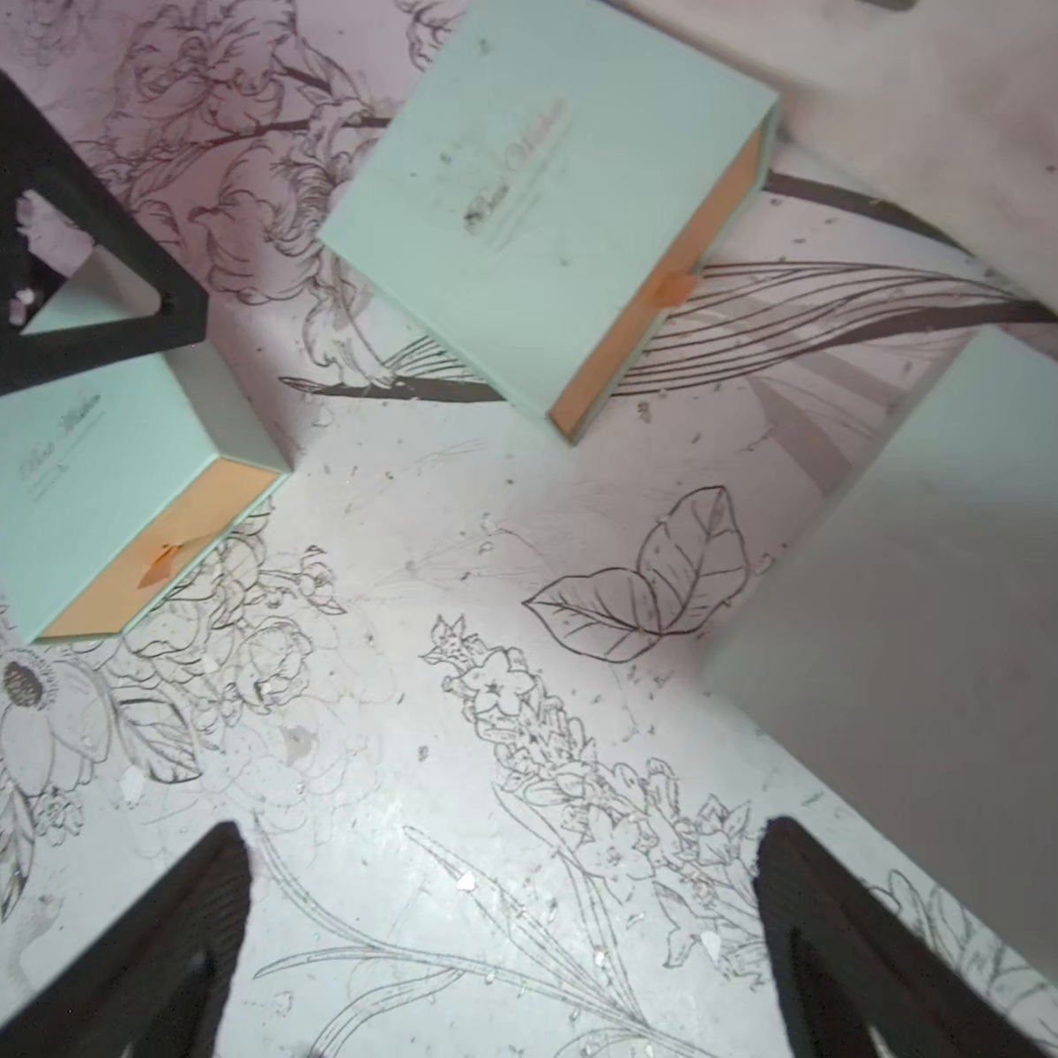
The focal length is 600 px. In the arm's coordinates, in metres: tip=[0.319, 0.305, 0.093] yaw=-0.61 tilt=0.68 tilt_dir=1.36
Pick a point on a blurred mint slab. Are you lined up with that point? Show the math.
Blurred mint slab: pixel (1042, 661)
Spot straight below the gripper: (588, 751)
Offset right in the picture ~ 0.094 m
Offset up in the picture ~ 0.028 m
Picture right, in the arm's axes = (cos(yaw), sin(yaw)) = (cos(-0.61), sin(-0.61)) = (0.820, -0.573)
Picture up, in the arm's axes = (-sin(yaw), cos(yaw)) = (0.573, 0.820)
Move = offset right * picture right + offset up * picture up = 0.094 * (0.820, -0.573) + 0.028 * (0.573, 0.820) = (0.093, -0.031) m
New position = tip + move = (0.319, 0.305) + (0.093, -0.031) = (0.412, 0.274) m
Distance to move = sqrt(0.093**2 + (-0.031)**2) = 0.098 m
Lined up (within 0.02 m)? 0.098 >= 0.02, so no
